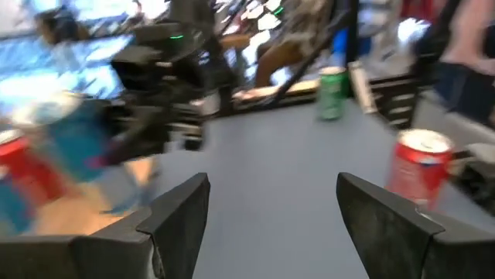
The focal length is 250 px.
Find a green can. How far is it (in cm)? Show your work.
Pixel: (330, 97)
Edges: (330, 119), (332, 67)
Size in pixels = sqrt((332 - 330)^2 + (119 - 67)^2) = 52 px
True size: about 12.8 cm
Distance from the camera = focal length * true size / size in pixels = 250 * 12.8 / 52 = 61.5 cm
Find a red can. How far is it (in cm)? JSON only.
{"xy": [421, 159], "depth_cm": 31.0}
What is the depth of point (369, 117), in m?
0.65
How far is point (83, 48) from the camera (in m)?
3.46
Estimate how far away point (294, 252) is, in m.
0.35
